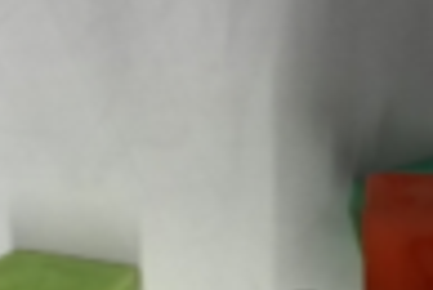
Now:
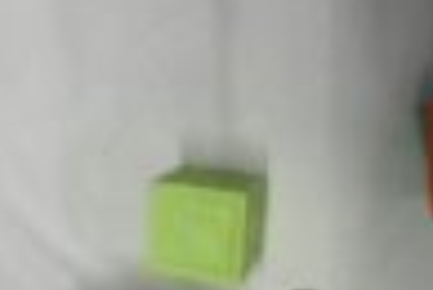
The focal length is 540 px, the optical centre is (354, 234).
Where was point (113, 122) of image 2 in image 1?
out of view
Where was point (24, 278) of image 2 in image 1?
out of view
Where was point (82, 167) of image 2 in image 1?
out of view
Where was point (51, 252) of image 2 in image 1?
out of view
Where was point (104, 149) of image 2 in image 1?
out of view
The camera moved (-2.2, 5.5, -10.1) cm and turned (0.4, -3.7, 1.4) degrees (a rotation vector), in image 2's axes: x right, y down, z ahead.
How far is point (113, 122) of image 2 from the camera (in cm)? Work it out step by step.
Same point in image 1: out of view, so can't triangulate
Depth by eye ~ 34.0 cm
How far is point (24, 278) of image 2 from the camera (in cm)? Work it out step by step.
Same point in image 1: out of view, so can't triangulate
Depth by eye ~ 37.3 cm
